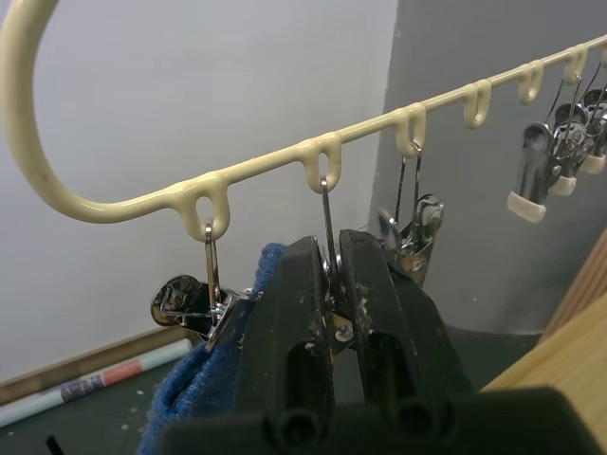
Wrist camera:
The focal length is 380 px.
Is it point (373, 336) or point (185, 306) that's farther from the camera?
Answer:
point (185, 306)
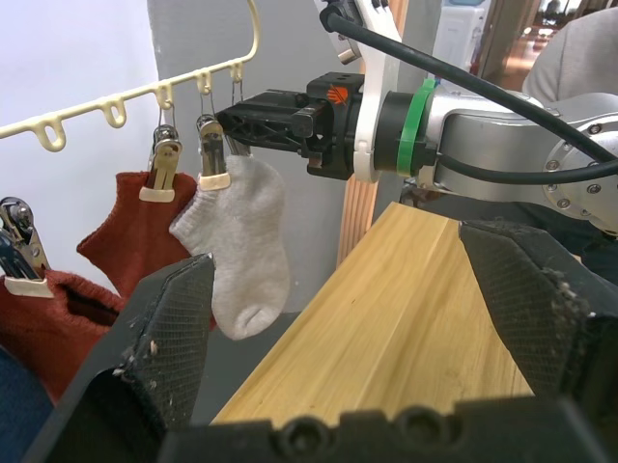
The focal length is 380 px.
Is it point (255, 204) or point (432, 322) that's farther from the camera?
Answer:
point (432, 322)
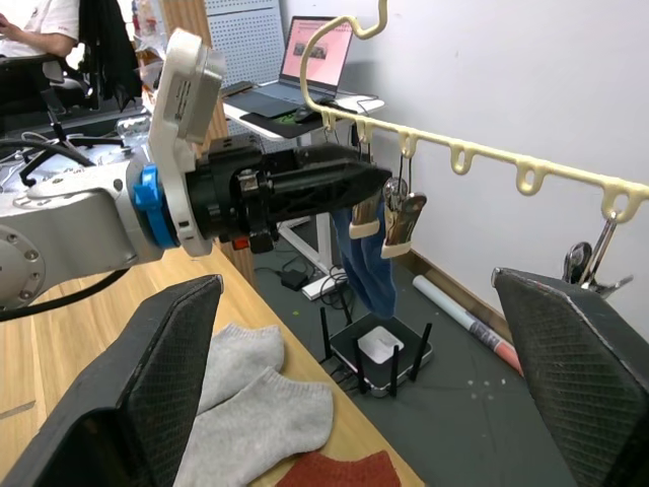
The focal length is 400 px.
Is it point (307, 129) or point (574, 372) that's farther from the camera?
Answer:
point (307, 129)
